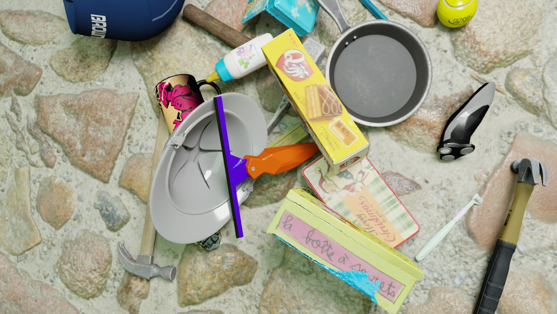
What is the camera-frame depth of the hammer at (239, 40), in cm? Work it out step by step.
Opposite edges: (185, 5), (275, 127)
Actual size across the view ~ 29.7 cm
Size in the image = sqrt((275 - 185)**2 + (127 - 5)**2) = 152 px
Focal length ~ 400 px
Depth = focal length * actual size / size in the image = 400 * 29.7 / 152 = 78.2 cm
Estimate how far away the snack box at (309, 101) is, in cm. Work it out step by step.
Opposite edges: (273, 39), (355, 163)
Actual size across the view ~ 24.7 cm
Size in the image = sqrt((355 - 273)**2 + (163 - 39)**2) = 149 px
Depth = focal length * actual size / size in the image = 400 * 24.7 / 149 = 66.3 cm
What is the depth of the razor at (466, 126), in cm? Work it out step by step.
Opposite edges: (480, 87), (451, 161)
Actual size across the view ~ 13.7 cm
Size in the image = sqrt((480 - 451)**2 + (161 - 87)**2) = 79 px
Depth = focal length * actual size / size in the image = 400 * 13.7 / 79 = 69.4 cm
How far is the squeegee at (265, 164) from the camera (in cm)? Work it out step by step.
Opposite edges: (218, 96), (239, 237)
Actual size across the view ~ 25.0 cm
Size in the image = sqrt((239 - 218)**2 + (237 - 96)**2) = 143 px
Depth = focal length * actual size / size in the image = 400 * 25.0 / 143 = 69.9 cm
